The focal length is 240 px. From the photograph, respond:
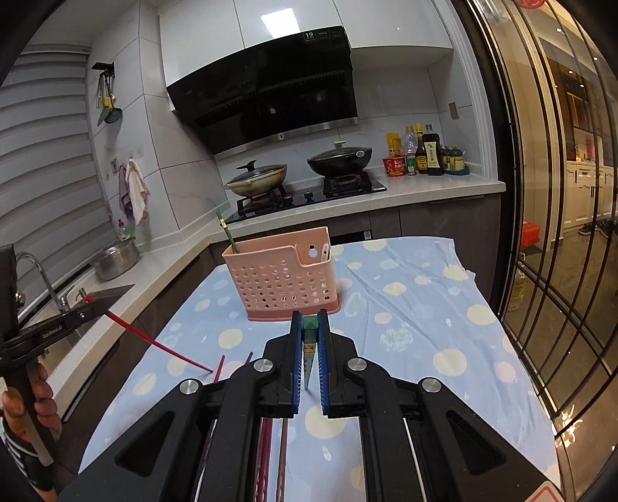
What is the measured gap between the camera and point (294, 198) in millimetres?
1140

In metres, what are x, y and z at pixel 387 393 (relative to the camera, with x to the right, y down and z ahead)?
(0.022, 0.038, 0.058)

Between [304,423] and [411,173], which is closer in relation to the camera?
[304,423]

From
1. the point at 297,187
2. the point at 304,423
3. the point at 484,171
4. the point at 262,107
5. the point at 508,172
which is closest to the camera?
the point at 304,423

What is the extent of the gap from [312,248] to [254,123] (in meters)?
1.073

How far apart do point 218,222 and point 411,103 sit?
1.314m

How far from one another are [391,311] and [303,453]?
0.272 meters

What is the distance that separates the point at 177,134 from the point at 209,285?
2.903ft

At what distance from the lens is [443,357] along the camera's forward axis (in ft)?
0.902

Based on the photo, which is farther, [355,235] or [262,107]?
[262,107]

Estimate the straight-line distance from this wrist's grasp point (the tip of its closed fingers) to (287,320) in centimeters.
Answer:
31.8

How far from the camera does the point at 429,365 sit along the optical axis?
0.273 metres

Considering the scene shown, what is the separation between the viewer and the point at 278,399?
63mm

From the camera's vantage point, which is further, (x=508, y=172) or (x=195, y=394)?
(x=508, y=172)

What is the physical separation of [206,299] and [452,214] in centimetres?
93.0

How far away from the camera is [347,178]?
1.101 meters

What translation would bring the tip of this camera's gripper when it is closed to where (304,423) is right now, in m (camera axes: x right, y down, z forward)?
(-0.008, 0.162, 0.114)

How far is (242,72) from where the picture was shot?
81.3 centimetres

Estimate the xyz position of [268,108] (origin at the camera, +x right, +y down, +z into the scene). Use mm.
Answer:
(-224, -810, 1083)

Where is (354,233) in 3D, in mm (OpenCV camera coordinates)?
(170, -103, 922)

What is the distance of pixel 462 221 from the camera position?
0.851 m

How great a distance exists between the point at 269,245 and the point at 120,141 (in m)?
1.074

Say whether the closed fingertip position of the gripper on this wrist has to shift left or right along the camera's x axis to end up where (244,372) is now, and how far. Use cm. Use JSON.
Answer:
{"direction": "left", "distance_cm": 2.2}

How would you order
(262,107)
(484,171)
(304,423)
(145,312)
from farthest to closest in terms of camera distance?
(262,107) > (484,171) > (145,312) > (304,423)

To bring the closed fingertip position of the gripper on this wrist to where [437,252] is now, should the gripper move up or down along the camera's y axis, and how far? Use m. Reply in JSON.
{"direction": "up", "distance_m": 0.055}

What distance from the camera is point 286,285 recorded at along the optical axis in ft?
1.339

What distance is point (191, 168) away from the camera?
1097 mm
